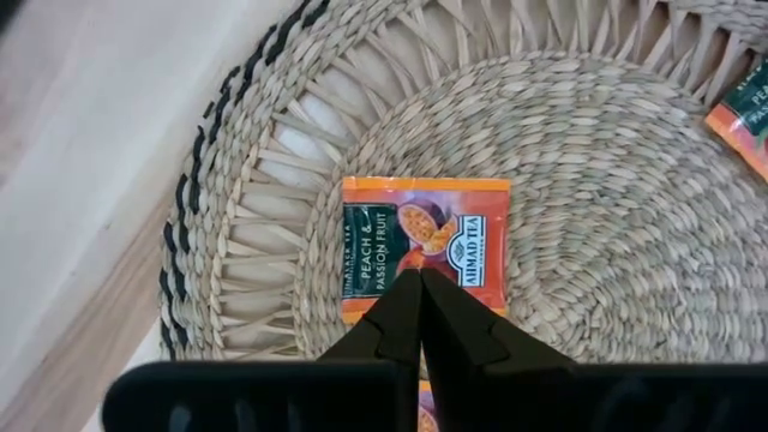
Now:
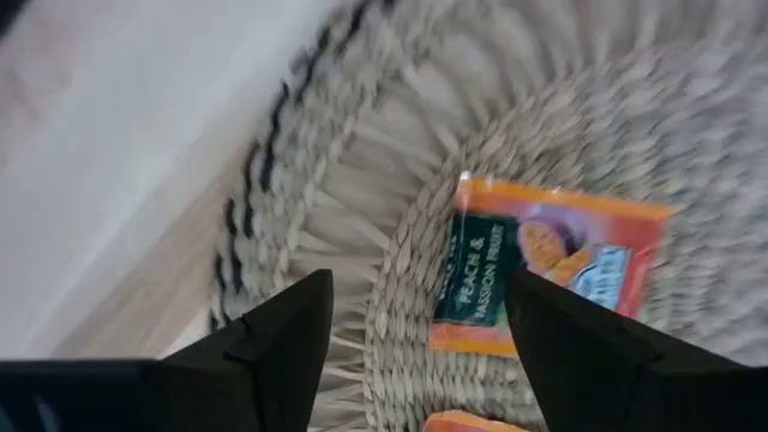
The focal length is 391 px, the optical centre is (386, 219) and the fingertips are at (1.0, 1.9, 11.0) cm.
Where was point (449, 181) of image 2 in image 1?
[338, 184]
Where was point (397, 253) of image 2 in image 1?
[308, 248]
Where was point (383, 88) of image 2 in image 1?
[276, 120]
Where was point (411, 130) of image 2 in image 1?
[302, 149]
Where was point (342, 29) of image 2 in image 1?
[238, 81]
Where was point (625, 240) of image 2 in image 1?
[483, 209]
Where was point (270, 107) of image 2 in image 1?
[192, 147]
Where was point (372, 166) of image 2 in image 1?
[277, 181]
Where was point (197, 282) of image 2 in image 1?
[149, 294]
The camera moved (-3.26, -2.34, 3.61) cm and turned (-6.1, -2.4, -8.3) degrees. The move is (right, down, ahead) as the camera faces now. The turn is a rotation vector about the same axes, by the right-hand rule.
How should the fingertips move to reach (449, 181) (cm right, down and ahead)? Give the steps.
Same point in image 1: (338, 184)
Lens distortion: small
Without the rotation = (338, 184) rotated by (6.1, 2.4, 8.3) degrees = (363, 136)
Shift in x = 363 − 449 = -86 px
Pixels from centre = 363 − 386 = -23 px
Depth = (focal length × move right − pixels from centre × move ahead) / shift = (391 × (-3.26) − (-23) × 3.61) / (-86) = (-1274.66 − (-83.03)) / (-86) = -1191.63 / (-86) = 13.9 cm
Right of the camera = (x − centre x) × depth / focal length = (449 − 386) × 13.9 / 391 = 2.2 cm
Down from the camera = (y − centre y) × depth / focal length = (181 − 219) × 13.9 / 391 = -1.4 cm
From the fingertips = (right, down, depth) − fingertips = (2.2, -1.4, 13.9) − (1.0, 1.9, 11.0) = (1.2, -3.3, 2.9) cm
Would closing now pinch that exact spot? no
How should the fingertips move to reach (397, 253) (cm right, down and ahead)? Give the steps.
Same point in image 1: (308, 248)
Lens distortion: small
Without the rotation = (308, 248) rotated by (6.1, 2.4, 8.3) degrees = (325, 196)
Shift in x = 325 − 397 = -72 px
Pixels from centre = 325 − 386 = -61 px
Depth = (focal length × move right − pixels from centre × move ahead) / shift = (391 × (-3.26) − (-61) × 3.61) / (-72) = (-1274.66 − (-220.21)) / (-72) = -1054.45 / (-72) = 14.6 cm
Right of the camera = (x − centre x) × depth / focal length = (397 − 386) × 14.6 / 391 = 0.4 cm
Down from the camera = (y − centre y) × depth / focal length = (253 − 219) × 14.6 / 391 = 1.3 cm
From the fingertips = (right, down, depth) − fingertips = (0.4, 1.3, 14.6) − (1.0, 1.9, 11.0) = (-0.6, -0.6, 3.6) cm
Would closing now pinch that exact spot? no
